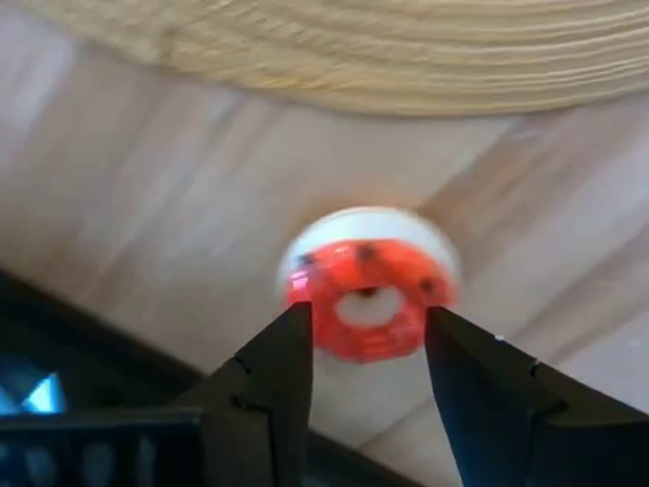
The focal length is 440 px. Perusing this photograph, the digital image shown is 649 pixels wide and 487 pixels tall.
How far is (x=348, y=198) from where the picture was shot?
0.422ft

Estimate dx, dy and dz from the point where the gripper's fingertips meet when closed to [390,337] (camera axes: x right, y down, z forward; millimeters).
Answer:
(7, 7, 21)

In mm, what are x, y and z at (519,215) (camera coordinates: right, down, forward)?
(64, -9, 141)

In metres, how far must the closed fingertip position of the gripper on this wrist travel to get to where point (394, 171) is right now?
0.045

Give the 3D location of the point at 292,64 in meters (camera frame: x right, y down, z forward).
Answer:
(-0.008, -0.043, 0.106)

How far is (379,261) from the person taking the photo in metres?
0.120

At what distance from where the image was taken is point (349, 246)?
121 mm

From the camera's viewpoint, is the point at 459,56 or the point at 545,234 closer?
the point at 459,56

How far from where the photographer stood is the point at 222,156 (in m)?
0.117

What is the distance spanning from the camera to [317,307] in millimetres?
126

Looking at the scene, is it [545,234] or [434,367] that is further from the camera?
[545,234]

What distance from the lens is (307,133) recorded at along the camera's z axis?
116 millimetres

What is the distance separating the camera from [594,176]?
0.448 ft

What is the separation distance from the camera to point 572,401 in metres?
0.062

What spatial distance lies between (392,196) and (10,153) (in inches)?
3.96

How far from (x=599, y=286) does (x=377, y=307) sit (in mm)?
96

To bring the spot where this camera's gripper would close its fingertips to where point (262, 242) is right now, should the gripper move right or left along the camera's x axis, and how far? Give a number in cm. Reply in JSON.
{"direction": "left", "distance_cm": 3.1}

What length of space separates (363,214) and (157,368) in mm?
86

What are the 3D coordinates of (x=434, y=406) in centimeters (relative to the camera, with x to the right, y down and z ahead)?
(4.9, 7.2, 19.1)

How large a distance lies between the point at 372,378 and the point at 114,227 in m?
0.110

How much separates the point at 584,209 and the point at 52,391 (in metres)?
0.180

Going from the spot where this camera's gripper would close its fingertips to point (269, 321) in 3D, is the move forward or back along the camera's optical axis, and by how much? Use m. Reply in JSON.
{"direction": "forward", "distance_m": 0.041}

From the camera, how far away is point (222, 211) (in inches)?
4.94

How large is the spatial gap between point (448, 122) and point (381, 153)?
20 mm

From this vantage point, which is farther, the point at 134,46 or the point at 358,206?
the point at 358,206
